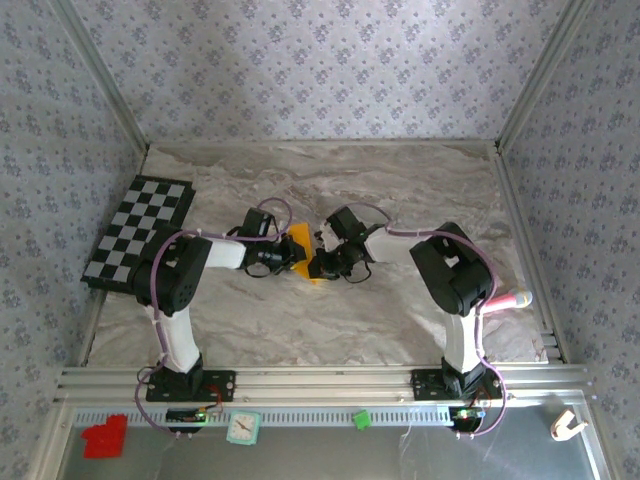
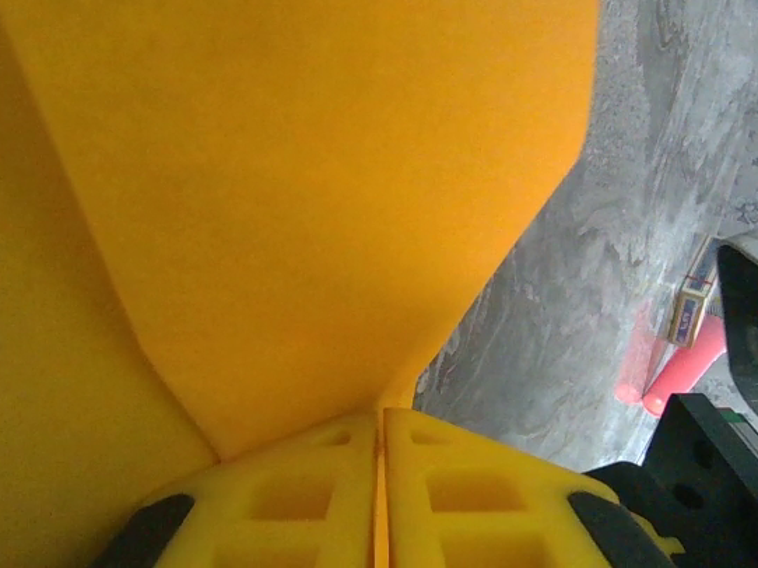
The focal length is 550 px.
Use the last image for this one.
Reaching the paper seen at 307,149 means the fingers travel 0.9 cm to the left, 5.1 cm up and 0.2 cm back.
